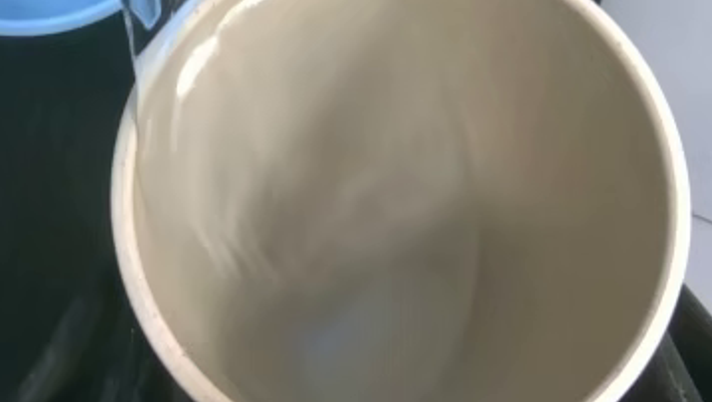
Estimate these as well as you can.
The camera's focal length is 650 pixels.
### Can you tell me whether the beige tapered tumbler at 408,198 or point 607,233 is closer to the camera?
point 607,233

### Can you tell me whether point 309,58 or point 697,106 is closer to the camera?
point 309,58

### Can you tell me whether point 92,172 or point 370,170 is closer to the camera?
point 370,170

### How long would a straight line from the beige tapered tumbler at 408,198 to point 607,233 be? [mm]
38

### how far is it point 360,146 to point 92,172
[mm]
164

### point 360,146 further than 200 mm from cam
No

### Say whether point 520,48 is located less than 140 mm from the camera that shot this.
Yes

